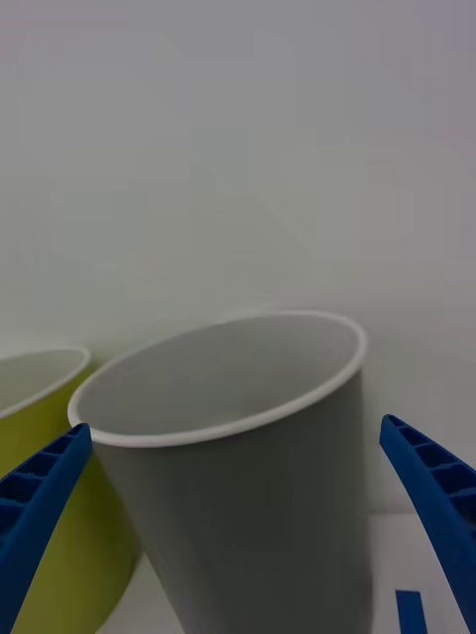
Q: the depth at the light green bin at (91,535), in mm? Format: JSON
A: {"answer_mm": 337}
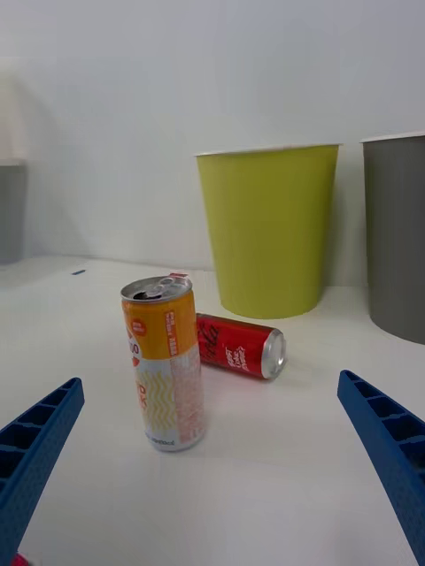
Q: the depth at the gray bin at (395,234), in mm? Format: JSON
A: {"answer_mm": 380}
